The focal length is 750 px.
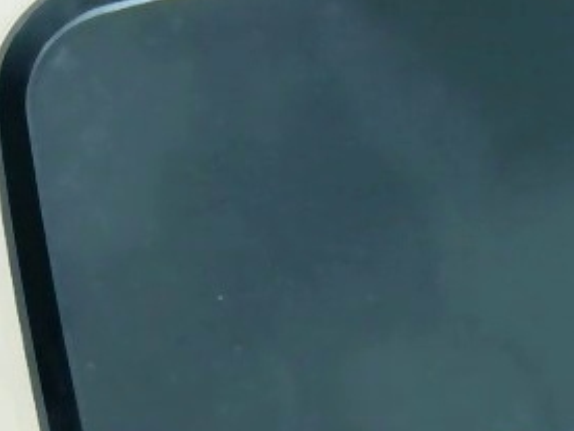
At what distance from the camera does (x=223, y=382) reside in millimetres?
300

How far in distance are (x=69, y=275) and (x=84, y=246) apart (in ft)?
0.046

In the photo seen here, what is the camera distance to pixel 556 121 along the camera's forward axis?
0.326 metres

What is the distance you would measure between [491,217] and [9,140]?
214 mm

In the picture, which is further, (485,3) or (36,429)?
(485,3)

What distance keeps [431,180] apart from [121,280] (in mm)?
139

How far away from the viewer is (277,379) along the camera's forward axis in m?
0.300

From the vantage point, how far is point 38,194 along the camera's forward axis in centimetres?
32.2

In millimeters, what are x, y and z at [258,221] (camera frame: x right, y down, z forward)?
(-12, 3, 317)

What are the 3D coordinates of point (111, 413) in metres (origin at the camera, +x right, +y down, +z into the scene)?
(-0.073, 0.081, 0.298)

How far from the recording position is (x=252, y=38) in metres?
0.338

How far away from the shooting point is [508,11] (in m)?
0.340

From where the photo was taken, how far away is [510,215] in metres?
0.315

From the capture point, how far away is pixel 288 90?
1.087 feet

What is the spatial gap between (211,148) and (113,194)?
1.85 inches

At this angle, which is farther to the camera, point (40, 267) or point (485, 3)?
point (485, 3)

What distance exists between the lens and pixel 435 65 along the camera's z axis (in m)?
0.333

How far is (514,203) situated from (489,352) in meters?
0.066

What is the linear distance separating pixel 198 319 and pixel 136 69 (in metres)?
0.118

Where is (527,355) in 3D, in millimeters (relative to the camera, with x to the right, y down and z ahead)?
(101, 57, 300)

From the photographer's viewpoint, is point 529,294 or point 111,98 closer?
point 529,294
